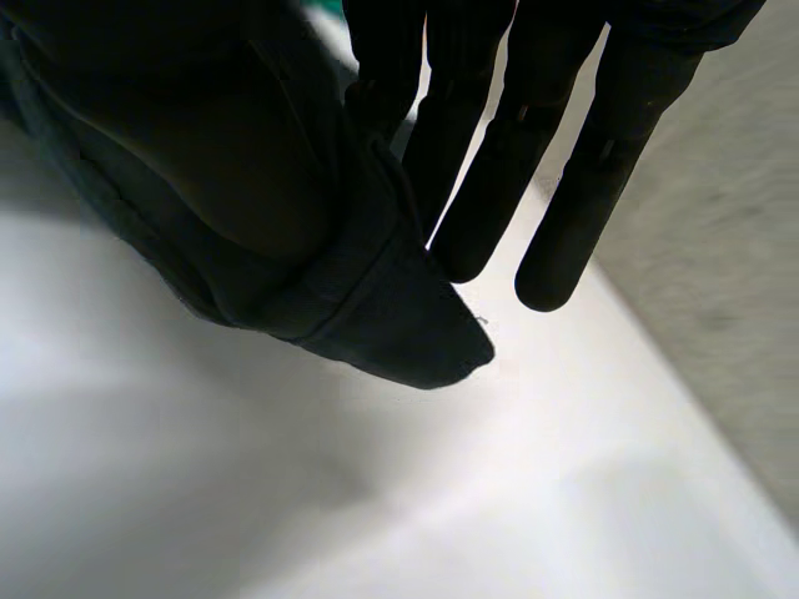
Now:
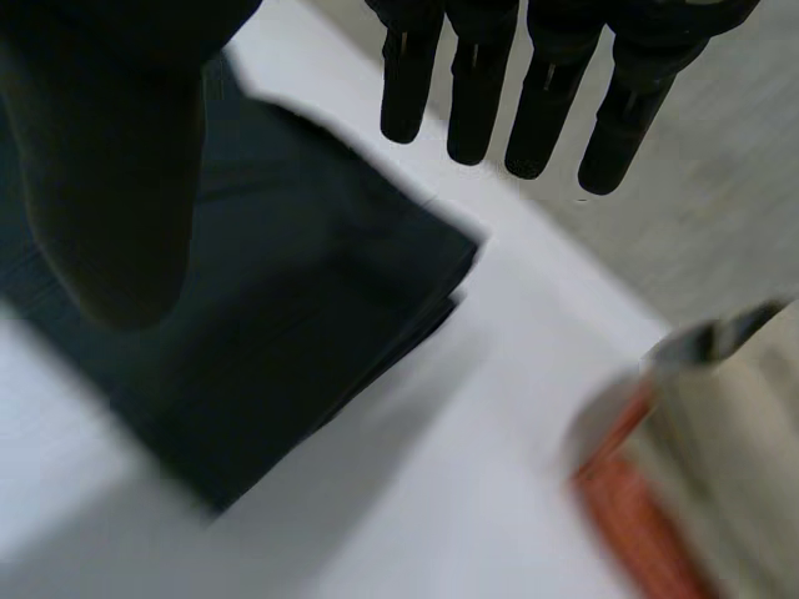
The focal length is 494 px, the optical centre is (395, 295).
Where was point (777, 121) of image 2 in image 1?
out of view
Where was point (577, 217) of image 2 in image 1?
[749, 434]
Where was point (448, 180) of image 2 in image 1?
[616, 354]
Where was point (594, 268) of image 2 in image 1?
[762, 502]
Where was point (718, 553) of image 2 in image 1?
out of view
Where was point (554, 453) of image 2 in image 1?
out of view
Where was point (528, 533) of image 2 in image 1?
out of view
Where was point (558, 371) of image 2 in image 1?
out of view
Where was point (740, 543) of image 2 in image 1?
out of view
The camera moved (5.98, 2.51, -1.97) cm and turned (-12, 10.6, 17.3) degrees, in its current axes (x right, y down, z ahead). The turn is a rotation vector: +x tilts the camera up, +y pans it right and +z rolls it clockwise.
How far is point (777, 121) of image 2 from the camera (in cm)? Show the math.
Match in image 1: out of view, so can't triangulate
Depth ≈ 48.5 cm
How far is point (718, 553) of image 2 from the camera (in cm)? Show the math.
Match in image 1: out of view, so can't triangulate
Depth ≈ 20.1 cm
